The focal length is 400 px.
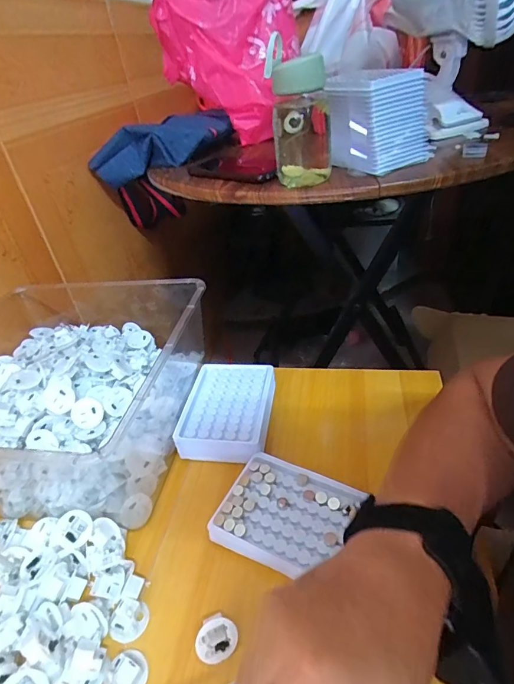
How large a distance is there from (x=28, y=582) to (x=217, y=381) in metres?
0.278

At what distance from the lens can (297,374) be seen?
1.859 feet

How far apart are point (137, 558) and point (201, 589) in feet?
0.240

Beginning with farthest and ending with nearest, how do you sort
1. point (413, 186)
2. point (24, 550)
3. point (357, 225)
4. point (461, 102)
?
point (357, 225) > point (461, 102) > point (413, 186) > point (24, 550)

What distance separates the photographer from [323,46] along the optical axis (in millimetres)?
744

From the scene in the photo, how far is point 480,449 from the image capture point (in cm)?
28.7

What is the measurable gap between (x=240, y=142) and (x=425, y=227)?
0.859 meters

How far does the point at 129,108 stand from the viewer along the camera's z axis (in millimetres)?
852

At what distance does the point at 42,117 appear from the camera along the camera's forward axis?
621 mm

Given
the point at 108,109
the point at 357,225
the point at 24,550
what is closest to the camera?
the point at 24,550

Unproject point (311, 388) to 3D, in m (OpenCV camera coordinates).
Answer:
(0.073, 0.062, 0.531)

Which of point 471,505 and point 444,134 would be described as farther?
point 444,134

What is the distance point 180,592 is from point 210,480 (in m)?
0.114

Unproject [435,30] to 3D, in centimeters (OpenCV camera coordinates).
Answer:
(24.5, -42.6, 55.2)

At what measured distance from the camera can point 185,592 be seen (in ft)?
1.177

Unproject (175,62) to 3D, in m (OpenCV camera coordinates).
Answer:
(-0.148, -0.506, 0.732)

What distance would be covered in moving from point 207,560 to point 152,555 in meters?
0.055

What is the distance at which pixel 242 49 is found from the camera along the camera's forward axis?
0.694m

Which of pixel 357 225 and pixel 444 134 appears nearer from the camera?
pixel 444 134

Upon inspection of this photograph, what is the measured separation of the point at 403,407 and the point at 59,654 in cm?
42.3

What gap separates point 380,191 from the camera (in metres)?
0.510

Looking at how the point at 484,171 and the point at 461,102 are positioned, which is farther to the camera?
the point at 461,102

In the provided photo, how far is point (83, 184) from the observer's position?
0.725 m
